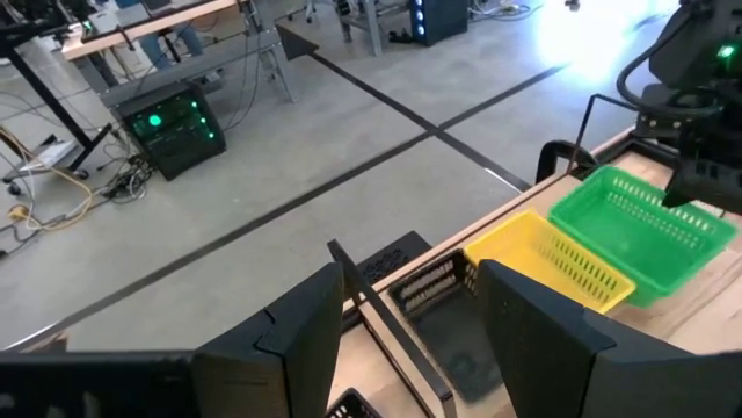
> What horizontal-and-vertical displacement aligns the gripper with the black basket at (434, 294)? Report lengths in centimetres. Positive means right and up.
(6.7, -21.5)
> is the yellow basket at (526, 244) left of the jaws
no
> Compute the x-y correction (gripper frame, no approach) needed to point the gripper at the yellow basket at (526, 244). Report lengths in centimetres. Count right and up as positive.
(19.4, -15.8)
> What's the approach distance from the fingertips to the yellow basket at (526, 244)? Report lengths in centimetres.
36.6
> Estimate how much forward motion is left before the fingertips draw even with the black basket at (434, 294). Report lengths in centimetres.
33.3
